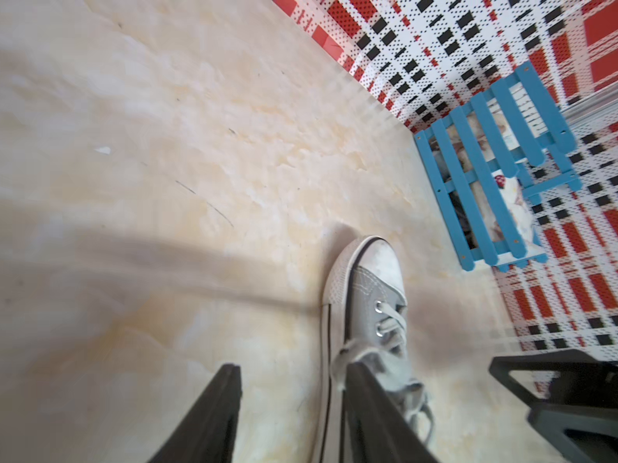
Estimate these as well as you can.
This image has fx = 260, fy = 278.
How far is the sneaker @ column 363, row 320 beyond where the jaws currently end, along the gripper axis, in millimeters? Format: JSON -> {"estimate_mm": 85}
